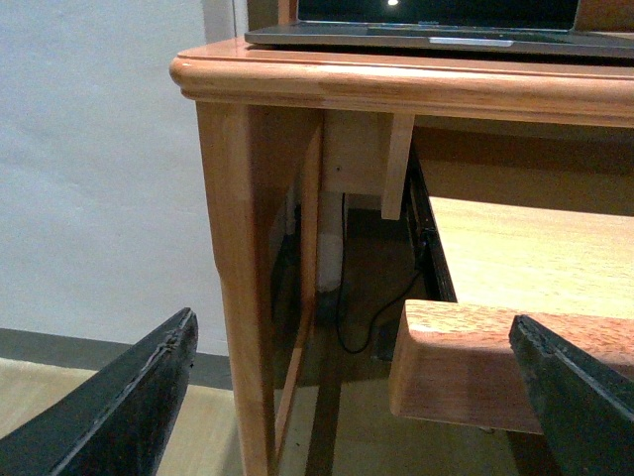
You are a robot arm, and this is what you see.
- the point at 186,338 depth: 9 centimetres
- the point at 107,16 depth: 51 centimetres
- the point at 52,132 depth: 60 centimetres
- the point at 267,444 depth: 50 centimetres
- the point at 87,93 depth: 57 centimetres
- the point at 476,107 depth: 23 centimetres
